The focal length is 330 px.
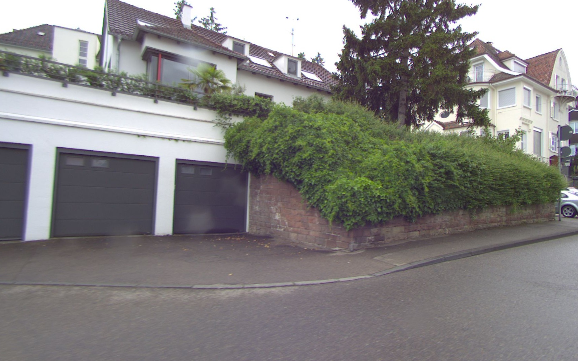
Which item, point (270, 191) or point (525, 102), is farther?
point (525, 102)

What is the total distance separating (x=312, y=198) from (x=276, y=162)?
5.10 feet

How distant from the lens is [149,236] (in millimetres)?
9894

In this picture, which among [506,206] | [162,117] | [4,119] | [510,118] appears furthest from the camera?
[510,118]

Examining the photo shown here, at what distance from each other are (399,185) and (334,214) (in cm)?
170

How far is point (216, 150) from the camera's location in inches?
451

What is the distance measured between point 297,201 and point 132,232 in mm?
5176

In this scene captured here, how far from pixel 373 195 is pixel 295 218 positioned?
2.64m

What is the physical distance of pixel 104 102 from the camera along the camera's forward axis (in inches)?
389

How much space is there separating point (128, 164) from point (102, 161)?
27.4 inches

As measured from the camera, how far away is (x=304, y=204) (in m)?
8.68

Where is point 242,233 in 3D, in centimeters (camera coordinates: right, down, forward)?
(-161, 173, 1140)

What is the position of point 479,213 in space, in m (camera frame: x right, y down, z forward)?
(6.03, 0.99, 10.41)

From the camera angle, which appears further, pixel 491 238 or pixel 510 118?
pixel 510 118

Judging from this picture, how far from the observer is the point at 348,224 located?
7404 millimetres

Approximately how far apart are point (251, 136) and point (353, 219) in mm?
4048

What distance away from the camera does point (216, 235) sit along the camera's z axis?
10573mm

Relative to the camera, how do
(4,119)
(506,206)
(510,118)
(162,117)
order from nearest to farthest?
(4,119) → (162,117) → (506,206) → (510,118)

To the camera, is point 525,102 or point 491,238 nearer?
point 491,238

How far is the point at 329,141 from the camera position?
8.54m

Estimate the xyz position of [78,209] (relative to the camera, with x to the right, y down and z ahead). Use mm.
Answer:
(-5902, 784, 9331)

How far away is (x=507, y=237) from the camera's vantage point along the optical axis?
864 cm

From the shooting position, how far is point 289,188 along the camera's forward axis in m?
9.52
